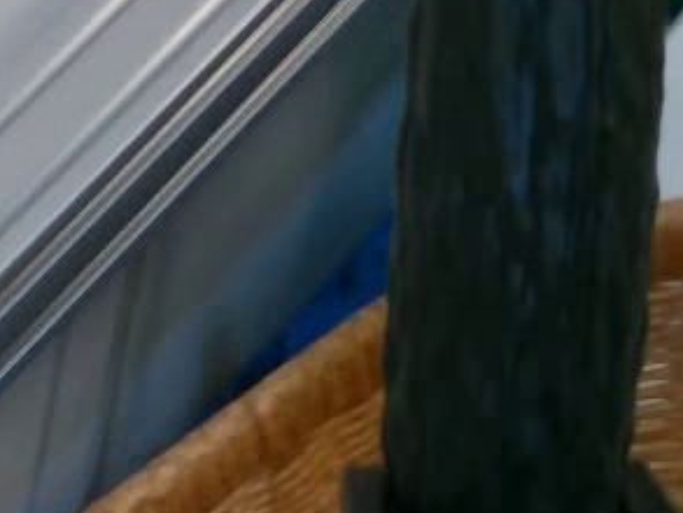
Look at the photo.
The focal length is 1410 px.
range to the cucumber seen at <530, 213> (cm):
14.7
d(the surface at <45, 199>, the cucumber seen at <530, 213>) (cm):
34.5
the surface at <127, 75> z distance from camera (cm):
49.1
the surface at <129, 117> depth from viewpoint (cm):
48.3
